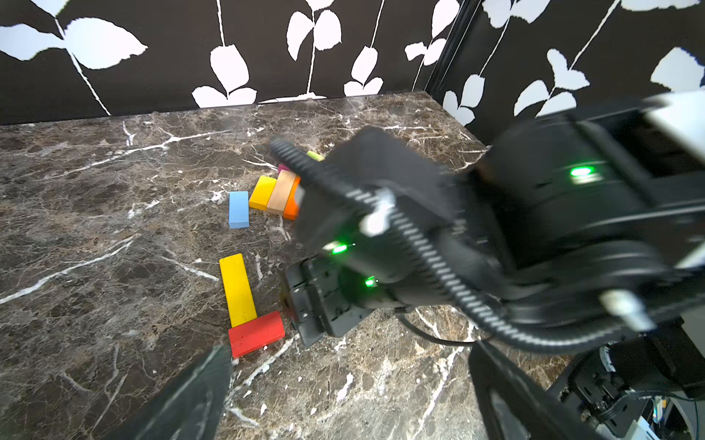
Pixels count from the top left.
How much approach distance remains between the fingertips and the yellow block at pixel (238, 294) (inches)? 7.0 in or so.
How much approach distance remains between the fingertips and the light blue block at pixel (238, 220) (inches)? 10.7 in or so.
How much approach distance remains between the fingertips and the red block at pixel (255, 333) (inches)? 5.5 in or so.
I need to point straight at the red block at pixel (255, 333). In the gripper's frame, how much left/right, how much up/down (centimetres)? To center the red block at pixel (255, 333) on the tool axis, the gripper moves 10.7 cm left and 16.4 cm down.
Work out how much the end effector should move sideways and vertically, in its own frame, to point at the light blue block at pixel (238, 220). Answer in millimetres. Shift 165 mm left and 93 mm down.
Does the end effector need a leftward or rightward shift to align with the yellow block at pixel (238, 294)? Left, I think.
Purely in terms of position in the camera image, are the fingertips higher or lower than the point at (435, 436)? The fingertips are higher in the camera image.
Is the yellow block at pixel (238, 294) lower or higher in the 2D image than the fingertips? In the 2D image, the yellow block at pixel (238, 294) appears higher than the fingertips.
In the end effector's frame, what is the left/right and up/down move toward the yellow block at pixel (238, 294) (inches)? Move the gripper 5.4 in left and 5.6 in down.
